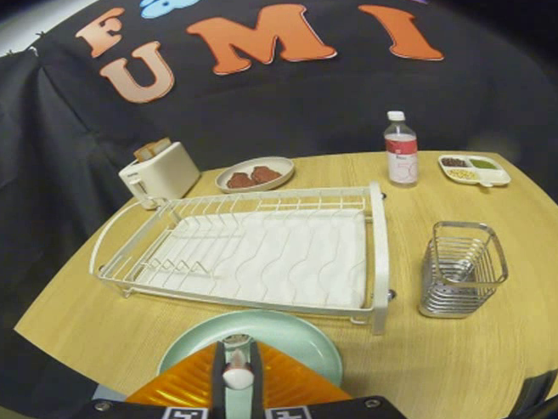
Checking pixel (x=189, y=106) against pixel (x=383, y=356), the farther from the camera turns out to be pixel (x=189, y=106).
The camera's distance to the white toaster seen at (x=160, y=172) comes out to 617 mm.
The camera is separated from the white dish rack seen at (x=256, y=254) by 441 mm.
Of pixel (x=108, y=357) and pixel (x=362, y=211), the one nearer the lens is pixel (x=108, y=357).
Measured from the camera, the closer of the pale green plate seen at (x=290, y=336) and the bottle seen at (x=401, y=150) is the pale green plate.
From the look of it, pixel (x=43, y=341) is 366 mm from the camera.
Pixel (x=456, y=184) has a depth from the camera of 486 mm.
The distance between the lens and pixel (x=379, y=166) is 612 mm.
